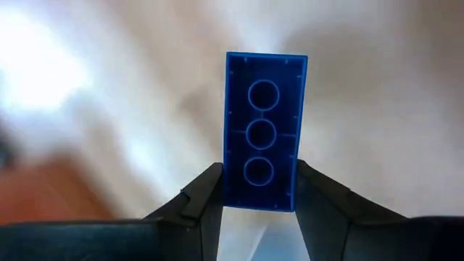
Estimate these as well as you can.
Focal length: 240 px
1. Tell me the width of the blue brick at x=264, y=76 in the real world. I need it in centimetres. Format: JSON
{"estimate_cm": 3.0}
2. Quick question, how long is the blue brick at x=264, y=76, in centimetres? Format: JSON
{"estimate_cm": 6.3}
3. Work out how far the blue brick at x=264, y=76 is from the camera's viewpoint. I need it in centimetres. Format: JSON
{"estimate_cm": 9.2}
